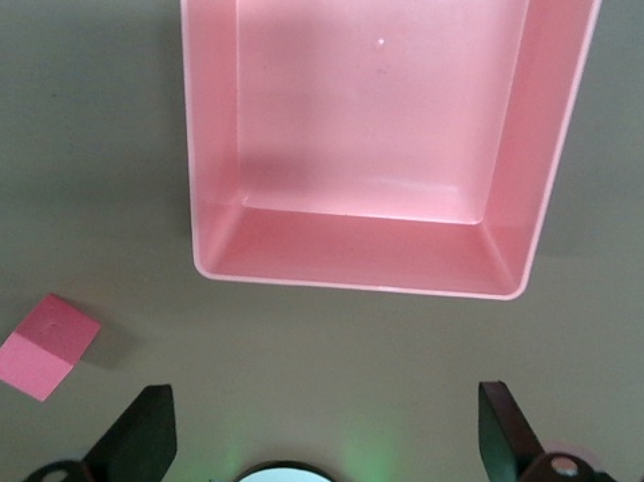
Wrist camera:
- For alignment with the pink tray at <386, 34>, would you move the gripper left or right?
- right
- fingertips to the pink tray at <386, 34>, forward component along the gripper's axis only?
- 25.3 centimetres
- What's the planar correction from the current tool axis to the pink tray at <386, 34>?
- 3.3 centimetres right, 16.1 centimetres up
